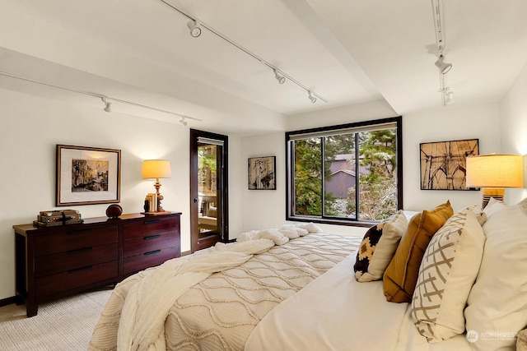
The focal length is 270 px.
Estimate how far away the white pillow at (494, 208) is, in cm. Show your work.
Edges: (483, 212), (501, 201)
Real size ≈ 13.1 cm
Size in pixels = sqrt((501 - 483)^2 + (212 - 201)^2) = 21 px
Distance from the camera = focal length * real size / size in pixels = 270 * 13.1 / 21 = 168.4 cm
